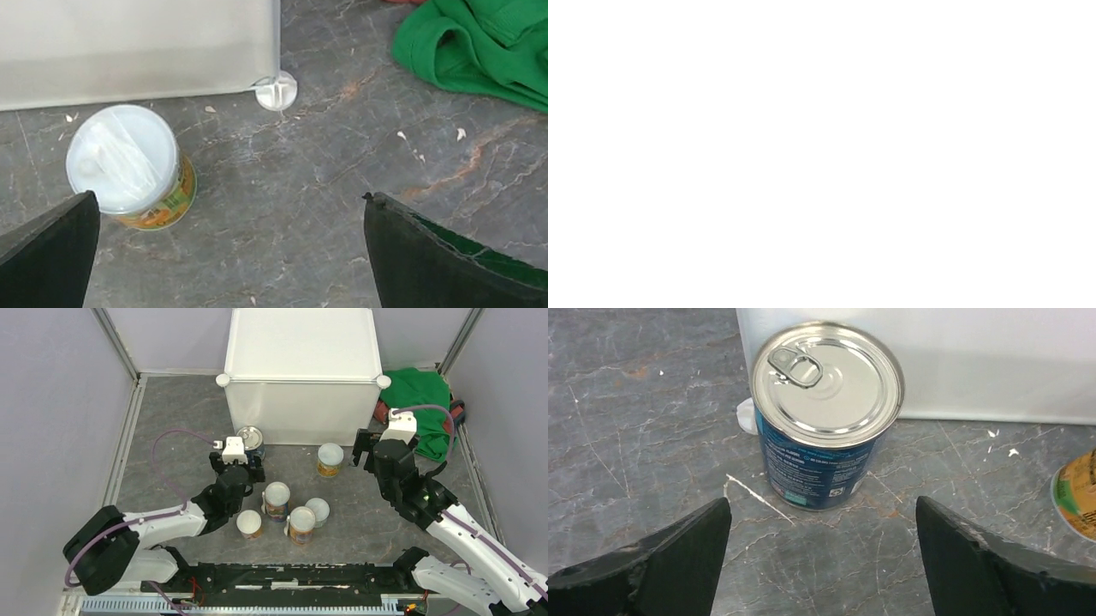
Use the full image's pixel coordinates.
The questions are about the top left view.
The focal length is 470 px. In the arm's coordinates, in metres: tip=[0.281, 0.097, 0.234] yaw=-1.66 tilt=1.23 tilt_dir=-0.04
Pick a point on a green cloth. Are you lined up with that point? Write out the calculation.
Green cloth: pixel (498, 0)
Where the gripper would land if it went straight down: (263, 272)
Error right in the image ≈ 0.179 m
Error up in the image ≈ 0.186 m
Image right, in the arm's axes = (cos(yaw), sin(yaw)) = (cos(-1.66), sin(-1.66)) = (-0.089, -0.996)
Image up, in the arm's axes = (-sin(yaw), cos(yaw)) = (0.996, -0.089)
Move = error right × image right + error up × image up = 0.179 × (-0.089, -0.996) + 0.186 × (0.996, -0.089) = (0.169, -0.195) m
Target = tip + move = (0.281, 0.097) + (0.169, -0.195) = (0.450, -0.098) m
Length of the move = √(0.169² + (-0.195)²) = 0.258 m
Lined up (within 0.02 m)? 0.258 ≥ 0.02, so no
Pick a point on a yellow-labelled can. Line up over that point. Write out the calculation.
Yellow-labelled can: pixel (130, 165)
Where the gripper would land if it went straight down: (263, 272)
Error right in the image ≈ -0.080 m
Error up in the image ≈ 0.059 m
Image right, in the arm's axes = (cos(yaw), sin(yaw)) = (cos(-1.66), sin(-1.66)) = (-0.089, -0.996)
Image up, in the arm's axes = (-sin(yaw), cos(yaw)) = (0.996, -0.089)
Move = error right × image right + error up × image up = -0.080 × (-0.089, -0.996) + 0.059 × (0.996, -0.089) = (0.066, 0.074) m
Target = tip + move = (0.281, 0.097) + (0.066, 0.074) = (0.347, 0.171) m
Length of the move = √(0.066² + 0.074²) = 0.099 m
Lined up before the move (within 0.02 m)? 0.099 ≥ 0.02, so no
